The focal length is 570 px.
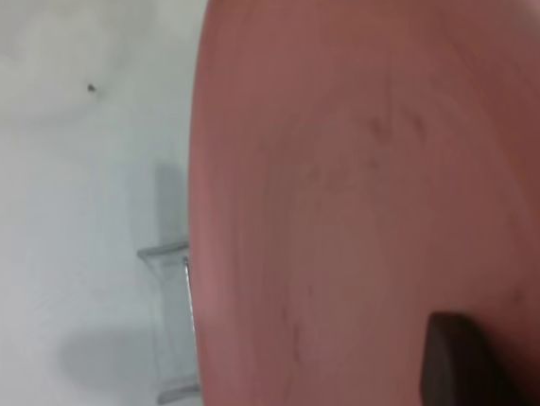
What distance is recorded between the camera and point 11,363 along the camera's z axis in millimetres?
320

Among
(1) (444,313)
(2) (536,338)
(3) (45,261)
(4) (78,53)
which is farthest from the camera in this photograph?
(4) (78,53)

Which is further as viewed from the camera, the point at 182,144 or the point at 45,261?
the point at 182,144

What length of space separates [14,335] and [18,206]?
74mm

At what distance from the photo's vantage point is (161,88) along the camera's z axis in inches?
15.28

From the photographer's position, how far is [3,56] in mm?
357

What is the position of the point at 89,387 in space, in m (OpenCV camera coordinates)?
(-0.104, 0.107, 0.331)

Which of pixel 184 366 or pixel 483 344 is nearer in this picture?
pixel 483 344

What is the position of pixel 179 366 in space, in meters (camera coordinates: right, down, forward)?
(-0.056, 0.101, 0.352)

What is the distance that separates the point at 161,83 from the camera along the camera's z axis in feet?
1.276

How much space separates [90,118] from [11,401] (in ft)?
0.568

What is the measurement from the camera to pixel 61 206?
0.348 meters

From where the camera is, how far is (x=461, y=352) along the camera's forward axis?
0.348 ft

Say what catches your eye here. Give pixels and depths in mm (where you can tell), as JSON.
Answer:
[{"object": "rack", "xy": [170, 257], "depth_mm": 364}, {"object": "plate", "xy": [362, 191]}]

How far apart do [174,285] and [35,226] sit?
0.089m

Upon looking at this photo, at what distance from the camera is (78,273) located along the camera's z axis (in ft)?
1.125

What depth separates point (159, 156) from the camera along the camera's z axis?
0.377 m

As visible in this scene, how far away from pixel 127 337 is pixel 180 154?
0.122 meters
